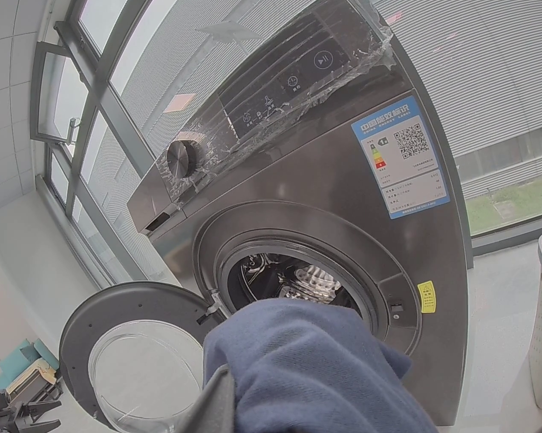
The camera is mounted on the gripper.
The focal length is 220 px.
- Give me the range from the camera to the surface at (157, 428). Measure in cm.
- About 31.3cm.
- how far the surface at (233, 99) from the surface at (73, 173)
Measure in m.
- About 3.067m.
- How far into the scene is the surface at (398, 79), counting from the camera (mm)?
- About 177mm.
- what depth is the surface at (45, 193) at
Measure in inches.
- About 102.4in.
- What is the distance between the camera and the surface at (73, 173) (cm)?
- About 211.6cm.
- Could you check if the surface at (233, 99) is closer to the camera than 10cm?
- No.
